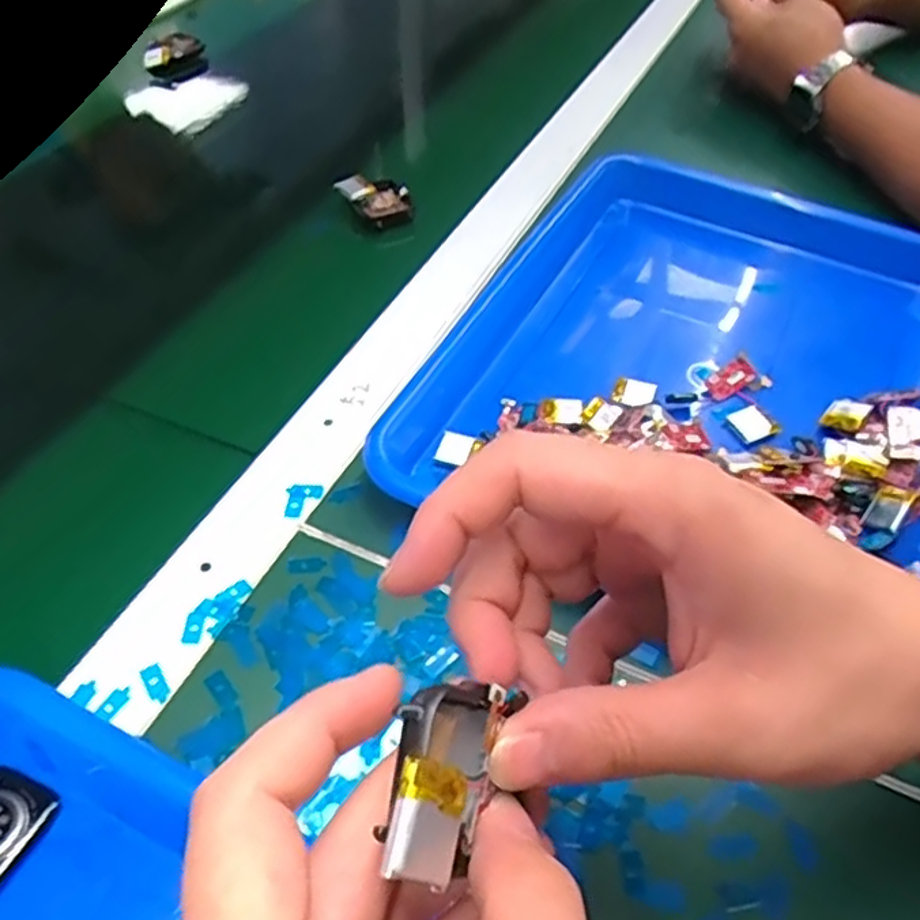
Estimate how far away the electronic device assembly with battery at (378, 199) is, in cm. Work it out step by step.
Opposite edges: (333, 188), (412, 202)
Physical size ≈ 5.3 cm
Apparent size = √((412 - 333)² + (202 - 188)²) = 80 px
Focal length ≈ 800 px
Depth = focal length · physical size / apparent size = 800 · 5.3 / 80 = 53.0 cm
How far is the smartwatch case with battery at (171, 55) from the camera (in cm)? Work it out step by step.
Opposite edges: (143, 59), (207, 59)
Physical size ≈ 5.4 cm
Apparent size = 207 - 143 = 64 px
Depth = focal length · physical size / apparent size = 800 · 5.4 / 64 = 67.5 cm
